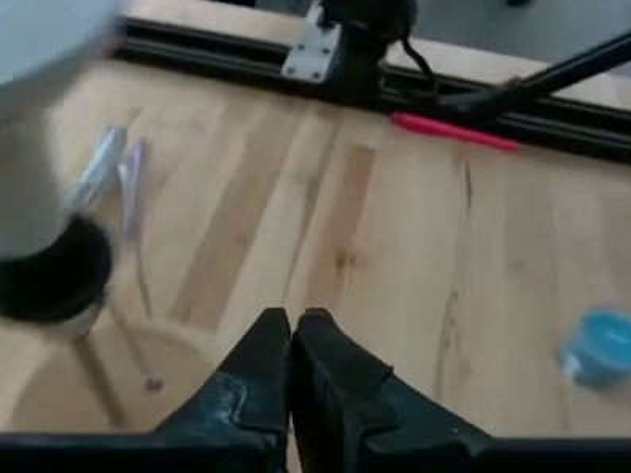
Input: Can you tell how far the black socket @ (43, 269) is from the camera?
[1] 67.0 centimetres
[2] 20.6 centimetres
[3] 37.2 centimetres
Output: 2
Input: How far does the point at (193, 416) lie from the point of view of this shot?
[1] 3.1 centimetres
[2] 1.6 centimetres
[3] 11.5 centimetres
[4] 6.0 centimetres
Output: 4
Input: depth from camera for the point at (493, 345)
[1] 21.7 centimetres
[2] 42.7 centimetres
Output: 2
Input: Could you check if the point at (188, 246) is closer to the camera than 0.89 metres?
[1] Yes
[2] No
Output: 1
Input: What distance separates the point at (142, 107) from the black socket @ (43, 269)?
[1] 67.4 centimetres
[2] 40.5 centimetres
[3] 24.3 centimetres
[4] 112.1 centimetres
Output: 2
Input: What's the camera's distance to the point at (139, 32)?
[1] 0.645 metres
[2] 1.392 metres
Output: 1
